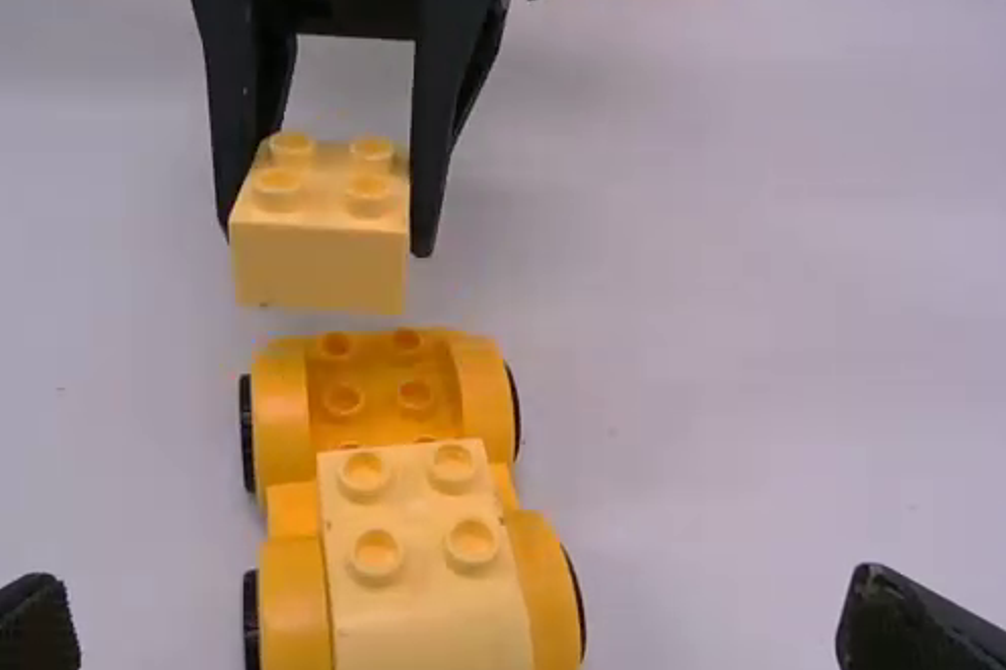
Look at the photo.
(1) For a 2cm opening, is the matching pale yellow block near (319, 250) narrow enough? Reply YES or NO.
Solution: NO
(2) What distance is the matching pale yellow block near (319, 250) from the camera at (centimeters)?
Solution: 14.3
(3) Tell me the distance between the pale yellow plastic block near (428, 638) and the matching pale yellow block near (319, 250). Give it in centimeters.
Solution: 6.8
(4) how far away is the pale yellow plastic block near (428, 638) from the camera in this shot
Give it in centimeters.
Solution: 12.5
